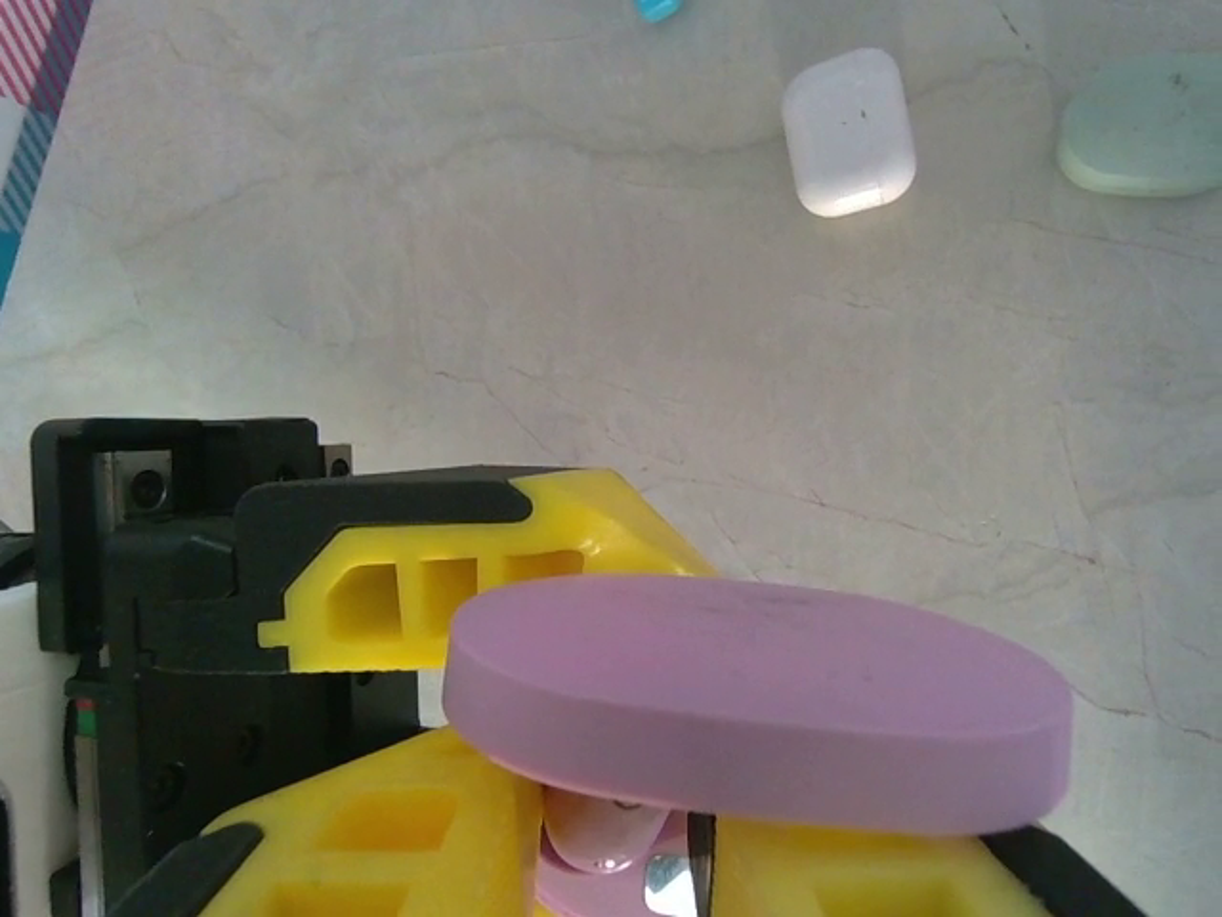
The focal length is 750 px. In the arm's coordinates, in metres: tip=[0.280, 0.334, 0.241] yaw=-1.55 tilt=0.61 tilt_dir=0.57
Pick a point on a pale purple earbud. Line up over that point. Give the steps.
Pale purple earbud: pixel (611, 841)
Spot straight below the gripper: (804, 575)
Offset right in the image ≈ 0.000 m
Offset up in the image ≈ -0.011 m
Image right, in the arm's axes = (cos(yaw), sin(yaw)) = (cos(-1.55), sin(-1.55)) = (0.021, -1.000)
Image up, in the arm's axes = (-sin(yaw), cos(yaw)) = (1.000, 0.021)
Move = offset right × image right + offset up × image up = 0.000 × (0.021, -1.000) + (-0.011) × (1.000, 0.021) = (-0.011, 0.000) m
New position = tip + move = (0.280, 0.334) + (-0.011, 0.000) = (0.269, 0.334) m
Distance to move = √((-0.011)² + 0.000²) = 0.011 m
Lined up before the move (within 0.02 m)? 0.011 < 0.02, so yes
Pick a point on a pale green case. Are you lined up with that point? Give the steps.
Pale green case: pixel (1146, 125)
Spot straight below the gripper: (804, 575)
Offset right in the image ≈ 0.114 m
Offset up in the image ≈ 0.150 m
Image right, in the arm's axes = (cos(yaw), sin(yaw)) = (cos(-1.55), sin(-1.55)) = (0.021, -1.000)
Image up, in the arm's axes = (-sin(yaw), cos(yaw)) = (1.000, 0.021)
Move = offset right × image right + offset up × image up = 0.114 × (0.021, -1.000) + 0.150 × (1.000, 0.021) = (0.152, -0.111) m
New position = tip + move = (0.280, 0.334) + (0.152, -0.111) = (0.432, 0.223) m
Distance to move = √(0.152² + (-0.111)²) = 0.188 m
Lined up (within 0.02 m)? 0.188 ≥ 0.02, so no
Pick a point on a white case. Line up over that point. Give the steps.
White case: pixel (850, 130)
Spot straight below the gripper: (804, 575)
Offset right in the image ≈ 0.023 m
Offset up in the image ≈ 0.168 m
Image right, in the arm's axes = (cos(yaw), sin(yaw)) = (cos(-1.55), sin(-1.55)) = (0.021, -1.000)
Image up, in the arm's axes = (-sin(yaw), cos(yaw)) = (1.000, 0.021)
Move = offset right × image right + offset up × image up = 0.023 × (0.021, -1.000) + 0.168 × (1.000, 0.021) = (0.168, -0.019) m
New position = tip + move = (0.280, 0.334) + (0.168, -0.019) = (0.448, 0.315) m
Distance to move = √(0.168² + (-0.019)²) = 0.169 m
Lined up before the move (within 0.02 m)? 0.169 ≥ 0.02, so no
